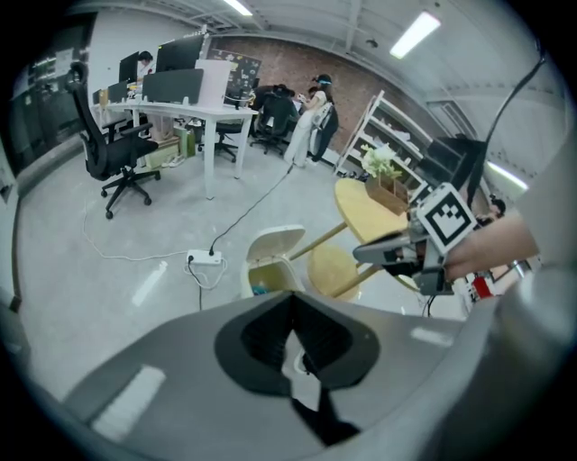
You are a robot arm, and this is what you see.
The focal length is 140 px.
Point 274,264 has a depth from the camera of 58.3 cm.
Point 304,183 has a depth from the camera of 204.7 cm.
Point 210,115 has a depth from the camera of 64.4 cm.
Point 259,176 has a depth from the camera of 171.3 cm.
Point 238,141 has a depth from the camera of 229.4 cm.
